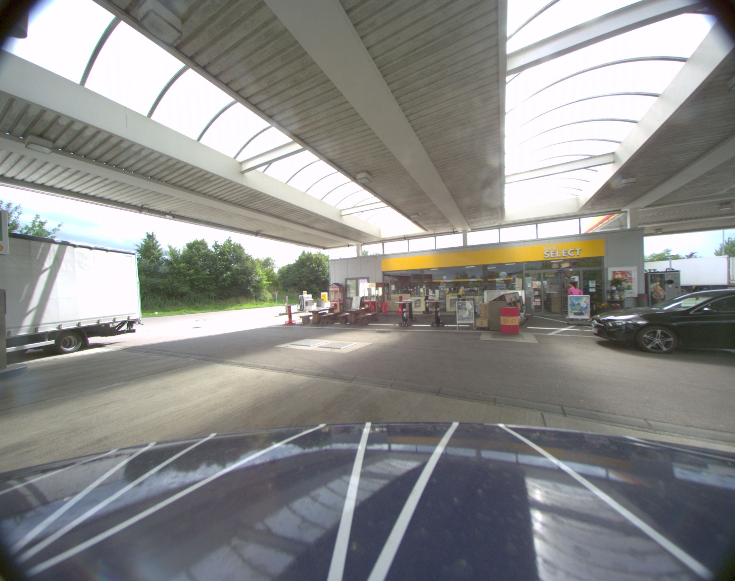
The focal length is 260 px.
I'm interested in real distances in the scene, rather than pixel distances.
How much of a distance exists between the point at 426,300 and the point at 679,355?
9960 mm

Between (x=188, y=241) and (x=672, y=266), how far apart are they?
180ft

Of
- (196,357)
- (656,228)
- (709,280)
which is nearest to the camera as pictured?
(196,357)

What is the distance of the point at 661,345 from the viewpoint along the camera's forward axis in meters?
5.87

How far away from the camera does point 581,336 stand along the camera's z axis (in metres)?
8.52

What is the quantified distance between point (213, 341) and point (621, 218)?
20.4 m

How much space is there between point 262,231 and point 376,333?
8164 millimetres

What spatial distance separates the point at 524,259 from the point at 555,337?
607 cm

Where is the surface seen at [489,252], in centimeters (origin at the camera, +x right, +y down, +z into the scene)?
(667, -225, 1428)

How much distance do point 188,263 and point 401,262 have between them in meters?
25.8

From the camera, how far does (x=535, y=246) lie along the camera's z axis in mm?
13291

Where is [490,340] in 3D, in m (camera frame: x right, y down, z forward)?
(3.98, 1.55, 8.42)

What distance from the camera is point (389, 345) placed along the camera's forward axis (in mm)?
8338

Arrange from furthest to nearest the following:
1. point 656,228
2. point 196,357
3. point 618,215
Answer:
point 656,228
point 618,215
point 196,357

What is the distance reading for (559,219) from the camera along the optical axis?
13176mm

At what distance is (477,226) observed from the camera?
13.9 meters

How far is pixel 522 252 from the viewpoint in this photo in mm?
13520

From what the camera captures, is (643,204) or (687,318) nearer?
(687,318)

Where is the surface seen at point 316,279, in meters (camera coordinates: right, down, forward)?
(-8.62, -2.24, 42.73)

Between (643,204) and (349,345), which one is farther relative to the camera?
(643,204)

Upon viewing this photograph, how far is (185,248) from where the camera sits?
27.8 meters

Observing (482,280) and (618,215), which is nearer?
(618,215)

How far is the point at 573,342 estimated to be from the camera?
7881mm
